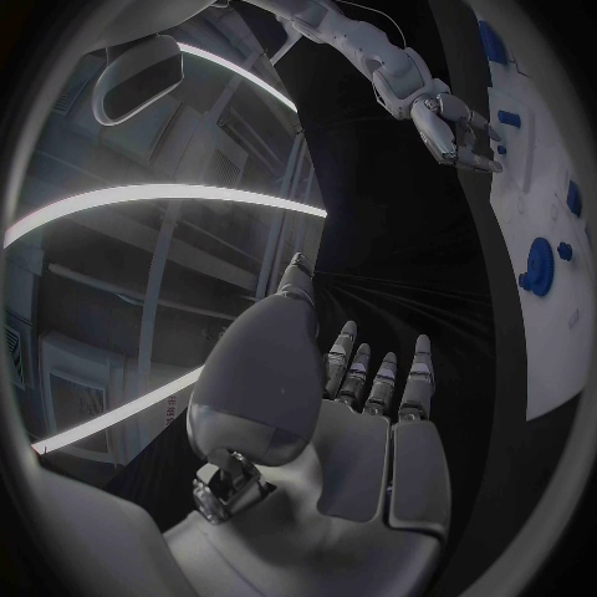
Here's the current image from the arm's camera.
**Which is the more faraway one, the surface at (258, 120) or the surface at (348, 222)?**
The surface at (258, 120)

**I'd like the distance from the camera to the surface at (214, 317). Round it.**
Roughly 2.4 meters

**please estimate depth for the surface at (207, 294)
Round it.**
Roughly 2.2 meters

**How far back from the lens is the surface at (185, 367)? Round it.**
Roughly 2.1 meters

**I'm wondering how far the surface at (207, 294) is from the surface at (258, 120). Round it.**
Roughly 2.7 meters

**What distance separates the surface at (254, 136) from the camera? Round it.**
Roughly 2.5 meters

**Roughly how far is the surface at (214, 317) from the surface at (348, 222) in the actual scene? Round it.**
Roughly 2.1 meters

